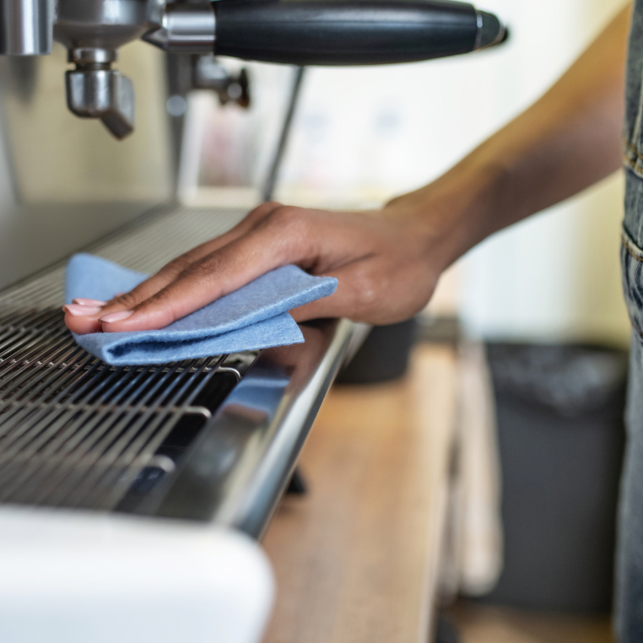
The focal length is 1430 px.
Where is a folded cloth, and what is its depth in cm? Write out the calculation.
Location: (202, 325)
Edges: (67, 302), (333, 289)
Apparent size = √((333 − 67)² + (302 − 289)²) = 266 px
Physical size ≈ 12.9 cm
Distance from the camera = focal length × physical size ÷ apparent size = 1430 × 12.9 ÷ 266 = 69.3 cm
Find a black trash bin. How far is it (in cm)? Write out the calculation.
Location: (559, 473)
Edges: (557, 610), (559, 347)
Apparent size = √((559 − 557)² + (610 − 347)²) = 263 px
Physical size ≈ 36.8 cm
Distance from the camera = focal length × physical size ÷ apparent size = 1430 × 36.8 ÷ 263 = 200.1 cm
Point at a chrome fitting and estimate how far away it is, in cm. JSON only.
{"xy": [20, 9], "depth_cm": 64.1}
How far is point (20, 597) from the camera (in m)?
0.488
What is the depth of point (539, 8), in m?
2.102
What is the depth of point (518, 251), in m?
2.186
